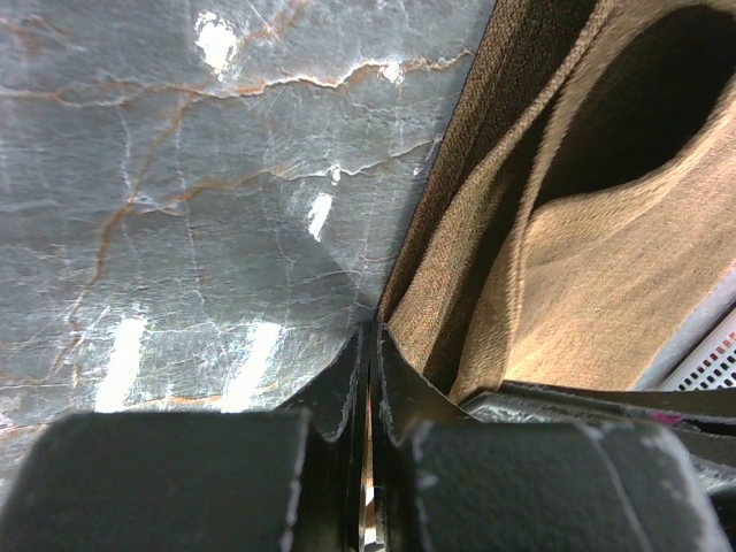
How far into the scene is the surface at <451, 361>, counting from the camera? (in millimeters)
179

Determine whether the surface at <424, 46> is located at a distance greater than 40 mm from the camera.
Yes

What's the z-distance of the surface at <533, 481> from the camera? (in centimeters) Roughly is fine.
3

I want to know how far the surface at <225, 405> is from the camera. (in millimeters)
138

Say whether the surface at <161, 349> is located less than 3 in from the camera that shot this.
No

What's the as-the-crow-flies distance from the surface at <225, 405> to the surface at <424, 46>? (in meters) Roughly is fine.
0.11

